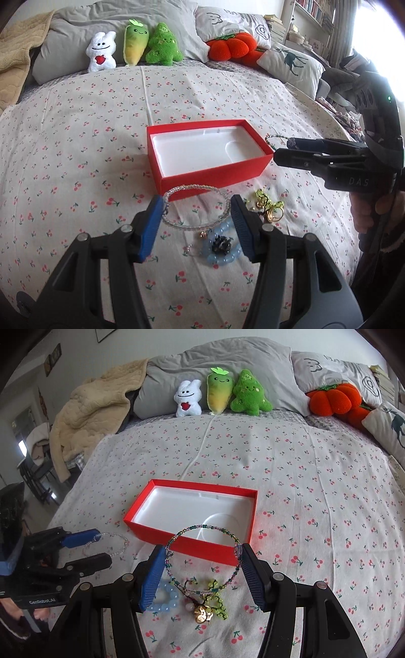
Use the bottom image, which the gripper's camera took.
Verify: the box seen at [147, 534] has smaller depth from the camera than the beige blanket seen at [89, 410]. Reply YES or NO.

YES

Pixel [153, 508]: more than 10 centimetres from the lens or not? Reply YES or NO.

YES

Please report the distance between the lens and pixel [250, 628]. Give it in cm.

13.3 centimetres

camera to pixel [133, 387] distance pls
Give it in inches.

24.0 inches

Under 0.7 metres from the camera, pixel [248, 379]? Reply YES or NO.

YES

